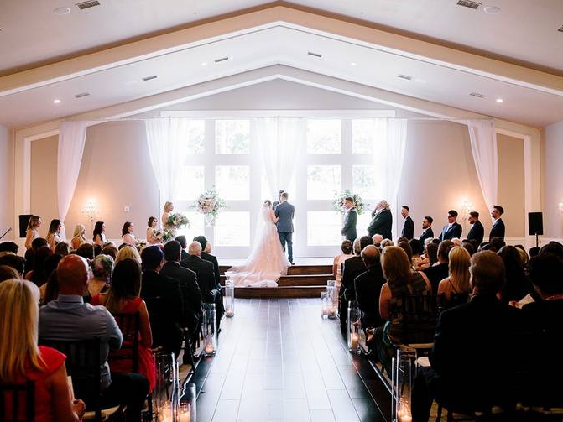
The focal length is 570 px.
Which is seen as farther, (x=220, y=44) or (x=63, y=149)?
(x=63, y=149)

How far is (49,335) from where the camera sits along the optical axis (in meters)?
2.94

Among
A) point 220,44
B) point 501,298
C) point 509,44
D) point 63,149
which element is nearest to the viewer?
point 501,298

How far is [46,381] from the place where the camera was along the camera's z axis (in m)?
2.11

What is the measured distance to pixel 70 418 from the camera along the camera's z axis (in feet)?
7.18

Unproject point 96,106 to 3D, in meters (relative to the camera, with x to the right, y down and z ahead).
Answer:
(-4.42, -2.49, 13.60)

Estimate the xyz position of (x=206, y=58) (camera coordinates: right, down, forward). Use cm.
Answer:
(-160, -326, 1214)

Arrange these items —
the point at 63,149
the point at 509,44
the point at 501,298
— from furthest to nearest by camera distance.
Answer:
the point at 63,149 → the point at 509,44 → the point at 501,298

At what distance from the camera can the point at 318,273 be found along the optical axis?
39.6 ft

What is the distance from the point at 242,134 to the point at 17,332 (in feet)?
44.1

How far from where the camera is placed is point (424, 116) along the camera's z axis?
1451 centimetres

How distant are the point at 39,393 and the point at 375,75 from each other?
39.3 ft

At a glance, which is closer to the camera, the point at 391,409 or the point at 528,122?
the point at 391,409

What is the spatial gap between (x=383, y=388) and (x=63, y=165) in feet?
36.4

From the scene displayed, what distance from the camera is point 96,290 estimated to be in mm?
4316

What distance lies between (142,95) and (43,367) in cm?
1242

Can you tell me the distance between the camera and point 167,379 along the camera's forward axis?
13.3 feet

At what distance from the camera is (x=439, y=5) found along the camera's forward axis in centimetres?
854

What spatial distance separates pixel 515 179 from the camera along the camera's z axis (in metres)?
14.1

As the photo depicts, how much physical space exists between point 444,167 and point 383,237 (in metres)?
4.09

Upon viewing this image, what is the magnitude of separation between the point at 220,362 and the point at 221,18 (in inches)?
274

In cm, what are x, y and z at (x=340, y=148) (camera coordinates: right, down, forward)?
(158, -169, 1527)
